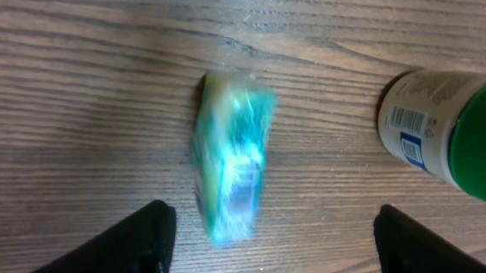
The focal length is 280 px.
Which way is the barcode @ [408, 119], left or right of the gripper jaws? Answer in a sentence. Answer: I'm going with right.
What distance lies between the green-lidded jar and the tips of the gripper? (Unit: inches) No need to be exact. Tell me briefly. Answer: About 4 inches straight-line.
What is the two-direction offset between the gripper axis and the teal packet? (Unit: inches) No need to be exact. Answer in a sentence. Answer: Shift it 1 inch to the left and 1 inch up.
Along the gripper's axis, how far is the barcode @ [408, 119] ahead of the jaws? (Unit: inches) No need to be exact. Tell me briefly. Answer: Approximately 3 inches.
find the forward offset of the teal packet from the fingertips along the tool axis
(Unit: inches) No need to be exact. Tell me briefly. Answer: Roughly 2 inches.
